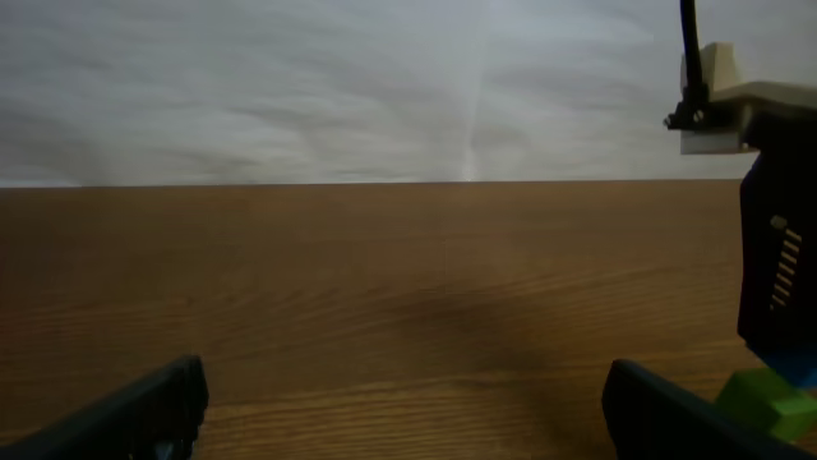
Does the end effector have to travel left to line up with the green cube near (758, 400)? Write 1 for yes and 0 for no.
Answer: 0
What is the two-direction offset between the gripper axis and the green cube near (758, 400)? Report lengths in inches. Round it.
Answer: It's 7 in right and 4 in down in the gripper's frame.
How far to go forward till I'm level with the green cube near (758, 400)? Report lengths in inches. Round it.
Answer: Estimated 4 in.
